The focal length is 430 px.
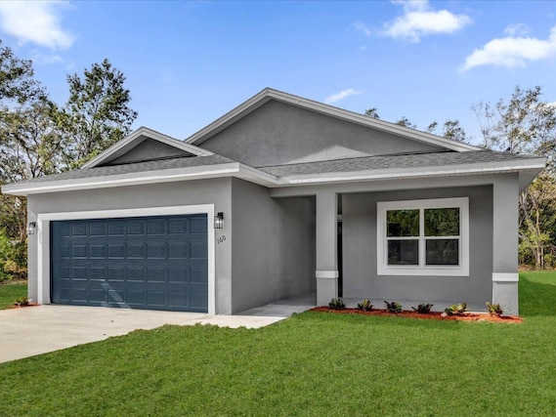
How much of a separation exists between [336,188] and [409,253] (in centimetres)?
272

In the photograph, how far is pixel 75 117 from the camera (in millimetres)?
21542

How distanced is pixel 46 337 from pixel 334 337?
480 cm

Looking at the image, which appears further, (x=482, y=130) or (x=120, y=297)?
(x=482, y=130)

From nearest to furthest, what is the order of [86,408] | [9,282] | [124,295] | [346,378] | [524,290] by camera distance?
[86,408]
[346,378]
[124,295]
[524,290]
[9,282]

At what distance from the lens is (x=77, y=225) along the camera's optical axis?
11378mm

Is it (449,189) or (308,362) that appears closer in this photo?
(308,362)

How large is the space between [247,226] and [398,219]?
13.1ft

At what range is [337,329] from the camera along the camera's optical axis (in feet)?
24.4

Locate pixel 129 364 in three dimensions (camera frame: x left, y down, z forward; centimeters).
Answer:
(189, 199, 555)

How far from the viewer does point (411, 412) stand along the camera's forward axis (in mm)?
3975

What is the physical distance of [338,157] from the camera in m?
12.0

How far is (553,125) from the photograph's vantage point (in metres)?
23.2

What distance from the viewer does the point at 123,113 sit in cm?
2284

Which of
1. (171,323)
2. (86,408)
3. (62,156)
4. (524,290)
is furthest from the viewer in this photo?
(62,156)

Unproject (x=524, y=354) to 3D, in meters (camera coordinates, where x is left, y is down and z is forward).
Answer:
(-3.39, 2.01, 5.88)

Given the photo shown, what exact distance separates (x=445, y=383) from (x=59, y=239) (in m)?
10.4

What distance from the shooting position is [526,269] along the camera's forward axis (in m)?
22.9

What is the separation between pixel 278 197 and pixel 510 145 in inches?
751

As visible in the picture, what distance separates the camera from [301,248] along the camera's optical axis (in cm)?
1260

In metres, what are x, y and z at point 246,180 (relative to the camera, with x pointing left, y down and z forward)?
(0.71, -0.65, 9.90)

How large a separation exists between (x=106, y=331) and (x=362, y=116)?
319 inches

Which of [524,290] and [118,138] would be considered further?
[118,138]
